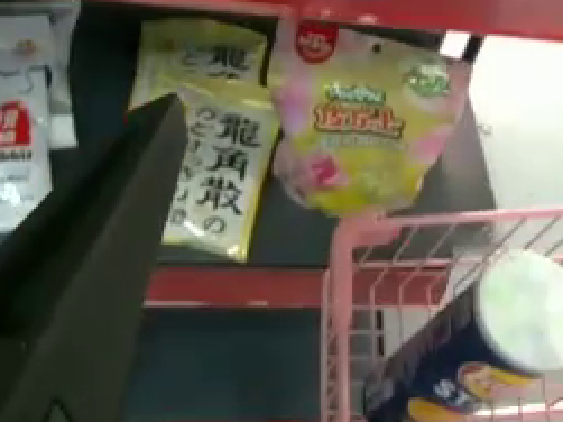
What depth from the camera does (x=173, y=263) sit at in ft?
2.33

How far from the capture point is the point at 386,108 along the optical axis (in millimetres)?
626

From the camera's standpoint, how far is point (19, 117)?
717 mm

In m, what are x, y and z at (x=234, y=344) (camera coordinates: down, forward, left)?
(0.181, 1.042, 0.060)

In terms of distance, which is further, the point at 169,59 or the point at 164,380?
the point at 164,380

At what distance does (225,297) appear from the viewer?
733mm

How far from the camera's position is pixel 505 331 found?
38.9cm

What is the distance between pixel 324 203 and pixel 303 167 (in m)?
0.05

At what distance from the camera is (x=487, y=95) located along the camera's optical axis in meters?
1.55

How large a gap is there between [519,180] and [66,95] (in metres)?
1.00

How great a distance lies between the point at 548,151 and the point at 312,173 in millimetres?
981

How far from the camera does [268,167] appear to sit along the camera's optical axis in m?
0.74

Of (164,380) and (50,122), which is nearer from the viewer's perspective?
(50,122)

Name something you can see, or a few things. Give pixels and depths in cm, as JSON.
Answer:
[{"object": "blue chip can", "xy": [465, 346], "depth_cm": 41.5}]

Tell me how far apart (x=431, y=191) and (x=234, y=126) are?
0.705ft

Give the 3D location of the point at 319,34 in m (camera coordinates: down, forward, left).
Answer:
(-0.147, 0.612, -0.032)

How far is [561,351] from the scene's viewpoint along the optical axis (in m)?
0.38

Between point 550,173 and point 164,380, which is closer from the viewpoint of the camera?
point 164,380
